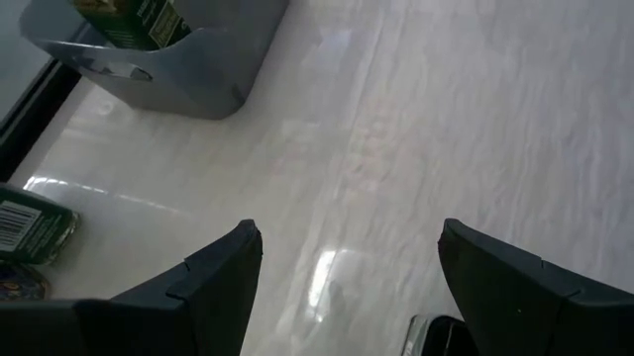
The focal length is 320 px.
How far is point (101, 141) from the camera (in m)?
0.271
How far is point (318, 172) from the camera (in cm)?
22.4
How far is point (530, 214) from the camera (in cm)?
18.8
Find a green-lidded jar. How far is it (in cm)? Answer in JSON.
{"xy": [38, 222], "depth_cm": 21.1}
